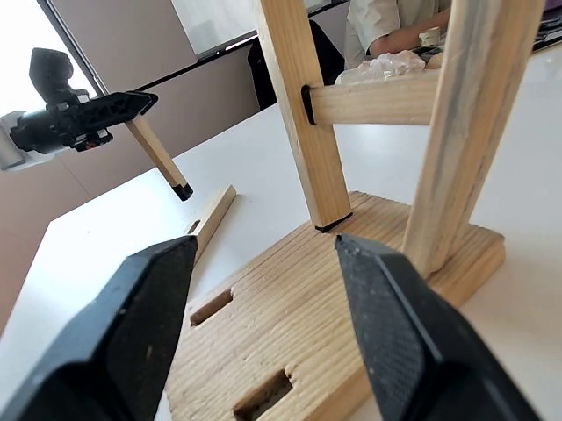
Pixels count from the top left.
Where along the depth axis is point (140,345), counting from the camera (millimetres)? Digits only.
66

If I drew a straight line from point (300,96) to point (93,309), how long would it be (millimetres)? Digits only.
195

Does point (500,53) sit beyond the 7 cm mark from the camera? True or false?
true

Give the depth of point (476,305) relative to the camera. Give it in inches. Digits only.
6.5

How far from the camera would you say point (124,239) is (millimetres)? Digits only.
437

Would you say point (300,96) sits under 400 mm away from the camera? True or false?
true

